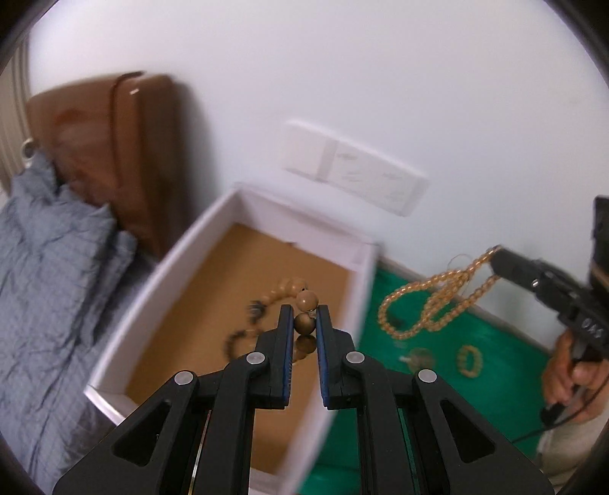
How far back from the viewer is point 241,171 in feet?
1.569

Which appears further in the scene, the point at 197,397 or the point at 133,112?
the point at 133,112

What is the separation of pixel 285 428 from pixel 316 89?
0.542 meters

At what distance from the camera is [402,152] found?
1.085 ft

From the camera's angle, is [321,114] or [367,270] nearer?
[321,114]

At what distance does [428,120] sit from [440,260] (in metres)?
0.292

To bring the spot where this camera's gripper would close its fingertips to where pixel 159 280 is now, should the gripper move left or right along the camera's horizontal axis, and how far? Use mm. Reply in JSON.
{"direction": "left", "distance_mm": 214}

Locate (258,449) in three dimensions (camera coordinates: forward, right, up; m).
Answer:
(0.272, -0.068, -0.313)

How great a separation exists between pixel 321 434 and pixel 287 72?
0.525 meters

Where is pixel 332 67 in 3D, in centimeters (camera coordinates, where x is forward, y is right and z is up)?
(27.1, 4.6, 27.6)

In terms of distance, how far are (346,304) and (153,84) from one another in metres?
0.581

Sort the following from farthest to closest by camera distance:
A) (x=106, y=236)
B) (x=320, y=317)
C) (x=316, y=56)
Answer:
(x=106, y=236) > (x=316, y=56) > (x=320, y=317)

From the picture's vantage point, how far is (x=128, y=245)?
23.70 inches

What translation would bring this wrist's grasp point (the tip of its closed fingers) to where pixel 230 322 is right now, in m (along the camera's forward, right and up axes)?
(0.261, -0.125, -0.089)

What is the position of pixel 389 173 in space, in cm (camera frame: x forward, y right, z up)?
(35.9, 14.8, 13.2)

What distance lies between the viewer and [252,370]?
73mm

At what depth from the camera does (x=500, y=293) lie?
422 millimetres

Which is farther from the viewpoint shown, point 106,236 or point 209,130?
point 106,236

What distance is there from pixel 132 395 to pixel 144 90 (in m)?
0.533

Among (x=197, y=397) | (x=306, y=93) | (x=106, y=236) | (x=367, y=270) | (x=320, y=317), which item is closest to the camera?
(x=197, y=397)

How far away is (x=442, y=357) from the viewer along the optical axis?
1.413ft

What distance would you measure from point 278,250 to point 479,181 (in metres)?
0.420

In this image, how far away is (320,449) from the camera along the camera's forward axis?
0.288 metres

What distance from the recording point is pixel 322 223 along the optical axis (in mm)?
449

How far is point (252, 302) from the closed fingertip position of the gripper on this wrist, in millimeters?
312

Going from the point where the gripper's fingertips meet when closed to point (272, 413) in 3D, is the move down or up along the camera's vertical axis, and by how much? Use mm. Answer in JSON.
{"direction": "down", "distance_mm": 226}

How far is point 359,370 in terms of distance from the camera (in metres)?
0.073
